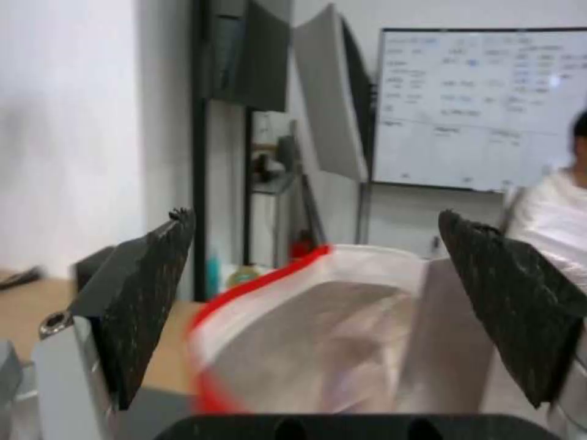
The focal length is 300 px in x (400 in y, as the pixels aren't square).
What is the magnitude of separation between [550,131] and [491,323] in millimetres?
3354

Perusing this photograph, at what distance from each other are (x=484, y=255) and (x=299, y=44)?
74.35 inches

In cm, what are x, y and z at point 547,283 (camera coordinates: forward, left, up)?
(7.9, -6.8, -1.2)

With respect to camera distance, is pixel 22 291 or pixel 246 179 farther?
pixel 246 179

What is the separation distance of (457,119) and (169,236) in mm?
2998

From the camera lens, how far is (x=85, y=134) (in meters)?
0.763

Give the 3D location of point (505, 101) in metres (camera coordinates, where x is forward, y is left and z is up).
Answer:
(2.564, -1.819, 0.787)

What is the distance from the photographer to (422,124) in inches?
104.79

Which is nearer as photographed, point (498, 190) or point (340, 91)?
point (340, 91)

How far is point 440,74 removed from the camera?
2555 millimetres

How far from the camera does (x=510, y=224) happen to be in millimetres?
1745

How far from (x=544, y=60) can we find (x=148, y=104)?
3094 millimetres

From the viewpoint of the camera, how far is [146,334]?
9.0cm

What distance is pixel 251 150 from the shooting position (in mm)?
1435

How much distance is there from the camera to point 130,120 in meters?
0.739

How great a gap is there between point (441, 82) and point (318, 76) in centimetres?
146.2

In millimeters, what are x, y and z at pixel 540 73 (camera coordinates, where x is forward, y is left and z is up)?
(2494, -2069, 941)

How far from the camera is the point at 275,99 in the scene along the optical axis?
4.649 feet

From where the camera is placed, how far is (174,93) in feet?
2.818

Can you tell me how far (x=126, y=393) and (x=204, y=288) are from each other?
0.930 m

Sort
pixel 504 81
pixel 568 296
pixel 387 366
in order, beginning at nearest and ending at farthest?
pixel 568 296 → pixel 387 366 → pixel 504 81

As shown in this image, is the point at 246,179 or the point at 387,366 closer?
the point at 387,366

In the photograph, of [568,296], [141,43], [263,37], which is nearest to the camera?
[568,296]
